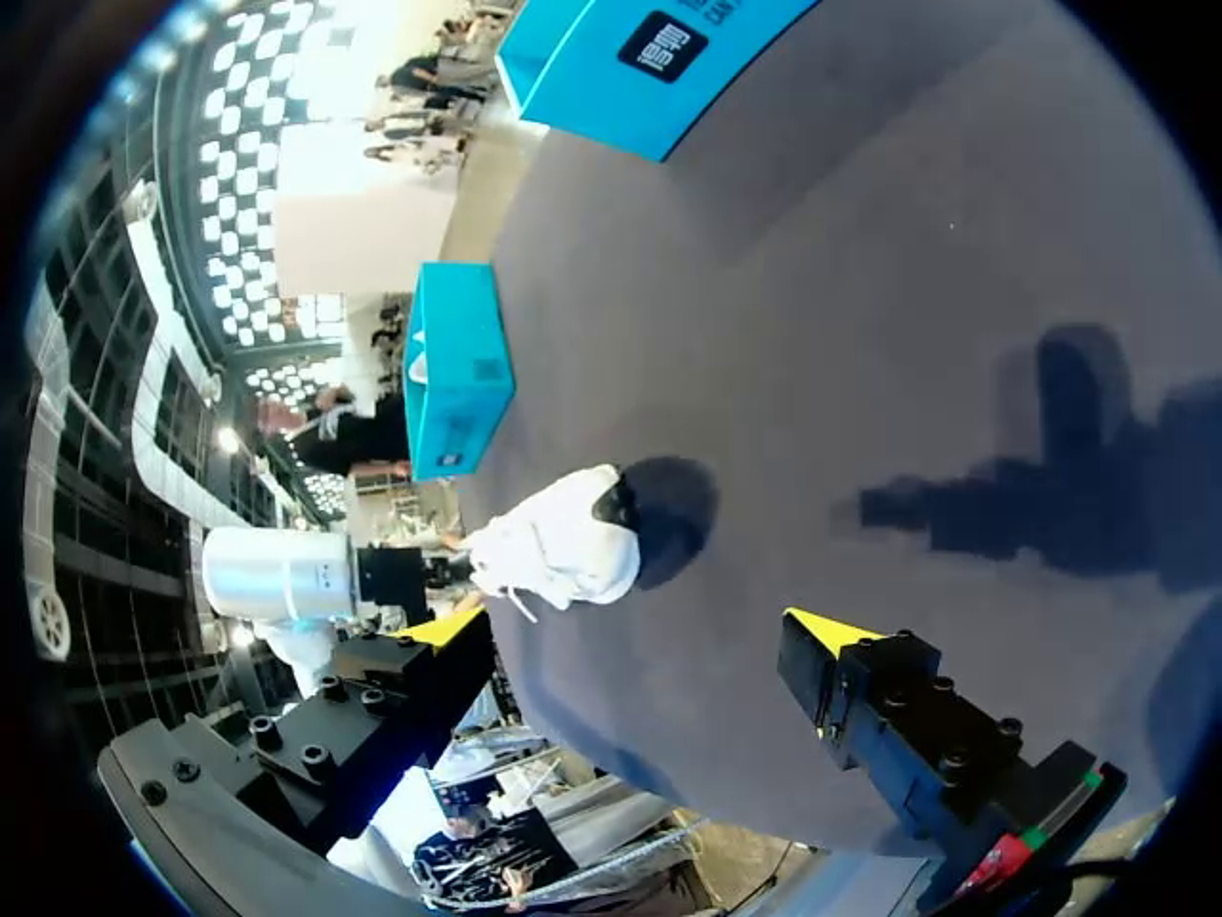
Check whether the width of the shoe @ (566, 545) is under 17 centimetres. Yes.
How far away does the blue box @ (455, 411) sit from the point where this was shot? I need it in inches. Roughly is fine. Depth: 24 inches.
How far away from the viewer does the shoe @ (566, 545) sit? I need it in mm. It's about 287 millimetres away.
